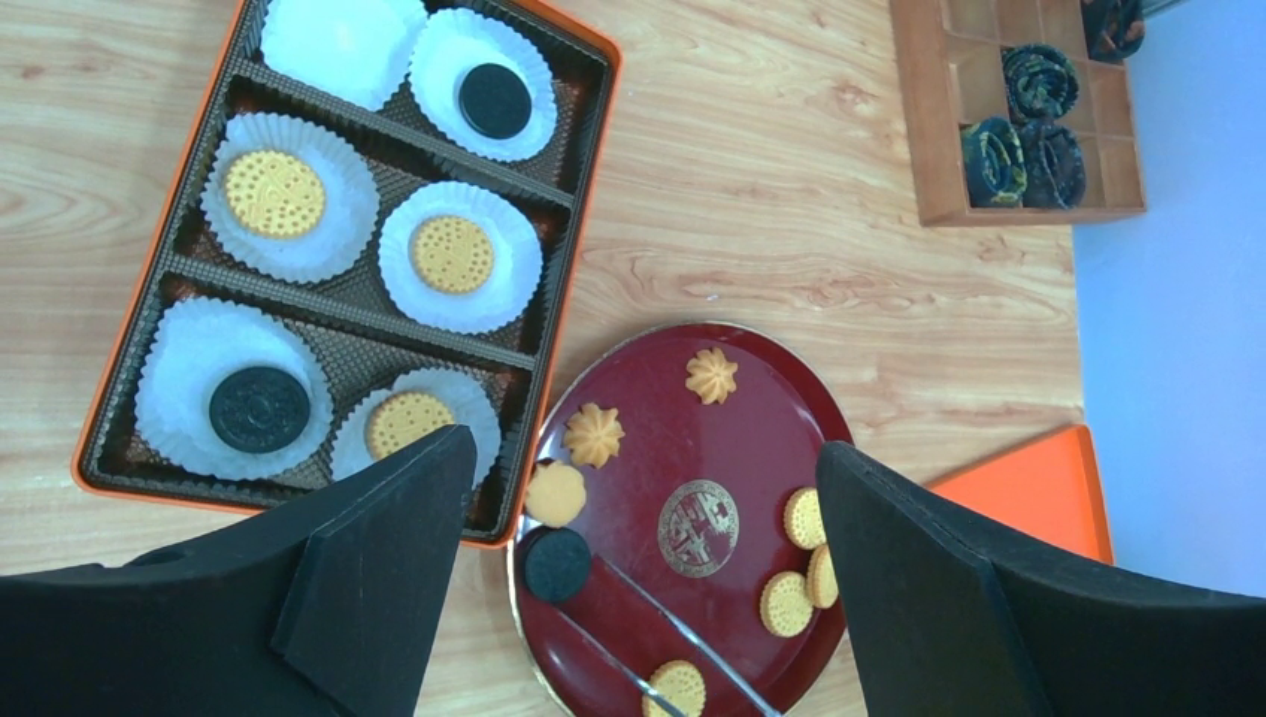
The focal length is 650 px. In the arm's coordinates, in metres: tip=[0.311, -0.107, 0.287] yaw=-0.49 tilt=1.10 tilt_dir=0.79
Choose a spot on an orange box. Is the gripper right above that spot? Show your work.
Orange box: pixel (366, 335)
Going straight down, the gripper lands at: (427, 451)
Error right in the picture ~ -0.041 m
Error up in the picture ~ 0.062 m
Picture right, in the arm's axes = (cos(yaw), sin(yaw)) = (cos(-0.49), sin(-0.49)) = (0.882, -0.471)
Picture up, in the arm's axes = (-sin(yaw), cos(yaw)) = (0.471, 0.882)
Move = error right * picture right + error up * picture up = -0.041 * (0.882, -0.471) + 0.062 * (0.471, 0.882) = (-0.007, 0.074) m
Goal = tip + move = (0.311, -0.107) + (-0.007, 0.074) = (0.304, -0.033) m
Length of the move = sqrt((-0.007)**2 + 0.074**2) = 0.074 m
Lined up (within 0.02 m)? 0.074 >= 0.02, so no
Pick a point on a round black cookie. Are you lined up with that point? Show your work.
Round black cookie: pixel (262, 410)
Going straight down, the gripper lands at: (427, 451)
Error right in the picture ~ -0.088 m
Error up in the picture ~ 0.019 m
Picture right, in the arm's axes = (cos(yaw), sin(yaw)) = (cos(-0.49), sin(-0.49)) = (0.882, -0.471)
Picture up, in the arm's axes = (-sin(yaw), cos(yaw)) = (0.471, 0.882)
Move = error right * picture right + error up * picture up = -0.088 * (0.882, -0.471) + 0.019 * (0.471, 0.882) = (-0.069, 0.058) m
Goal = tip + move = (0.311, -0.107) + (-0.069, 0.058) = (0.242, -0.049) m
Length of the move = sqrt((-0.069)**2 + 0.058**2) = 0.090 m
Lined up (within 0.02 m)? 0.090 >= 0.02, so no
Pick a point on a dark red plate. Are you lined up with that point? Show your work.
Dark red plate: pixel (718, 459)
Going straight down, the gripper lands at: (427, 451)
Error right in the picture ~ 0.213 m
Error up in the picture ~ -0.001 m
Picture right, in the arm's axes = (cos(yaw), sin(yaw)) = (cos(-0.49), sin(-0.49)) = (0.882, -0.471)
Picture up, in the arm's axes = (-sin(yaw), cos(yaw)) = (0.471, 0.882)
Move = error right * picture right + error up * picture up = 0.213 * (0.882, -0.471) + (-0.001) * (0.471, 0.882) = (0.187, -0.101) m
Goal = tip + move = (0.311, -0.107) + (0.187, -0.101) = (0.498, -0.208) m
Length of the move = sqrt(0.187**2 + (-0.101)**2) = 0.213 m
Lined up (within 0.02 m)? 0.213 >= 0.02, so no
